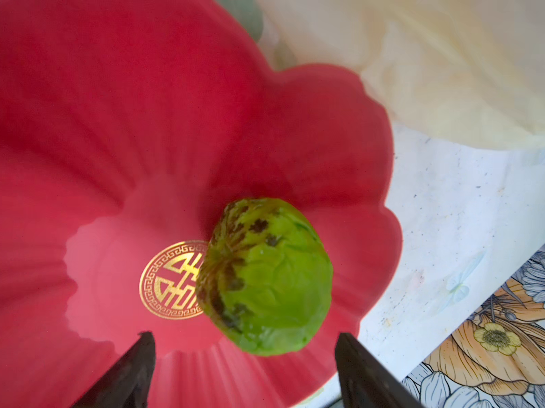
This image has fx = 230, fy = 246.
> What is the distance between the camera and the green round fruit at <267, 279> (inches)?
3.6 inches
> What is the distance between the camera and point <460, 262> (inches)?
14.4 inches
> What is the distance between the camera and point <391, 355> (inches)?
15.3 inches
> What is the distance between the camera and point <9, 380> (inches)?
3.6 inches
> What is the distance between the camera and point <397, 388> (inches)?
2.6 inches
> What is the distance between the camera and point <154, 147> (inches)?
4.1 inches
